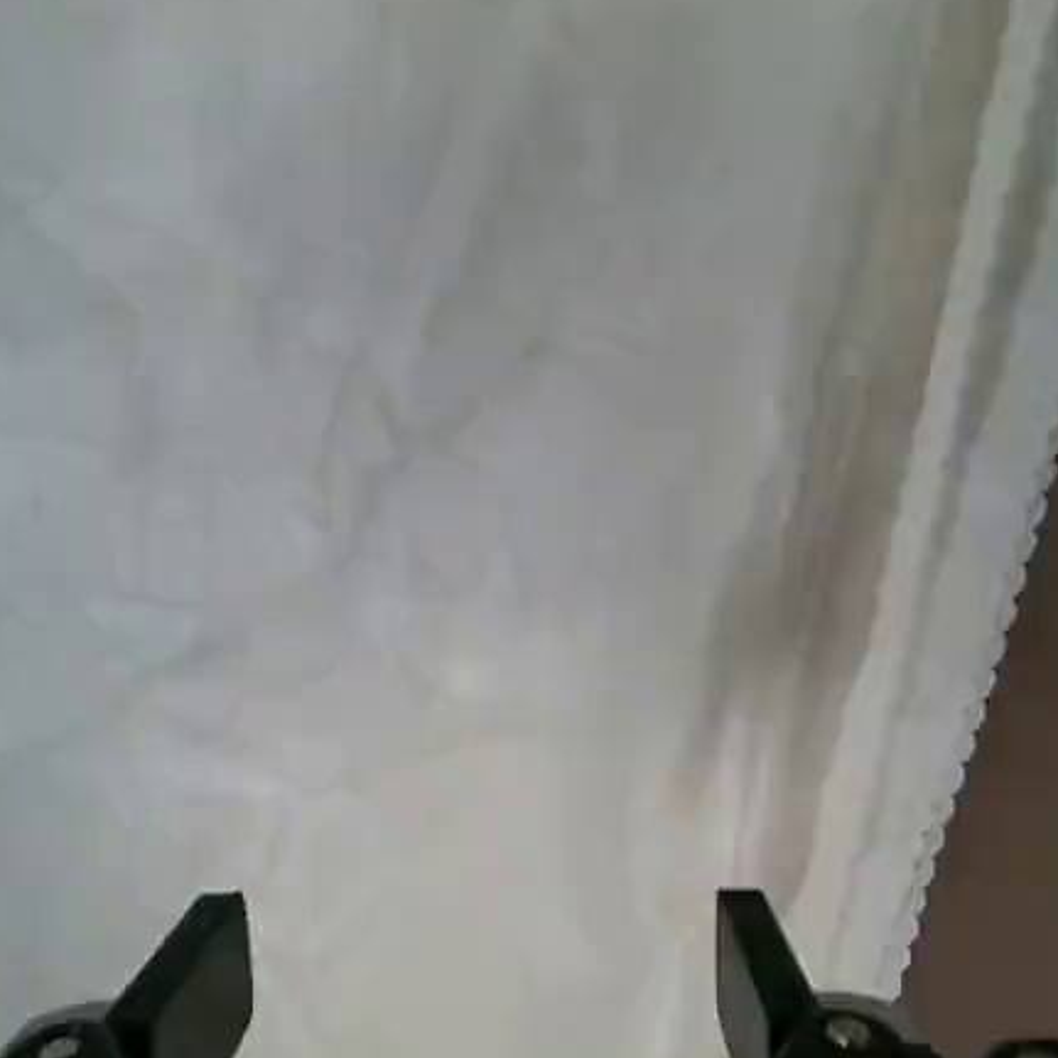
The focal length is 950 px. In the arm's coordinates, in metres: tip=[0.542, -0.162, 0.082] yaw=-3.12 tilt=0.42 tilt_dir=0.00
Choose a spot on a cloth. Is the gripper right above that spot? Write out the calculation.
Cloth: pixel (447, 443)
Where the gripper would land: (637, 776)
Gap right in the picture ≈ -0.048 m
Gap up in the picture ≈ 0.079 m
Picture right, in the arm's axes = (cos(yaw), sin(yaw)) = (cos(-3.12), sin(-3.12)) = (-1.000, -0.022)
Picture up, in the arm's axes = (-sin(yaw), cos(yaw)) = (0.022, -1.000)
Move = gap right × picture right + gap up × picture up = -0.048 × (-1.000, -0.022) + 0.079 × (0.022, -1.000) = (0.050, -0.078) m
Target = tip + move = (0.542, -0.162) + (0.050, -0.078) = (0.592, -0.240) m
Distance to move = √(0.050² + (-0.078)²) = 0.093 m
Lined up (within 0.02 m)? 0.093 ≥ 0.02, so no
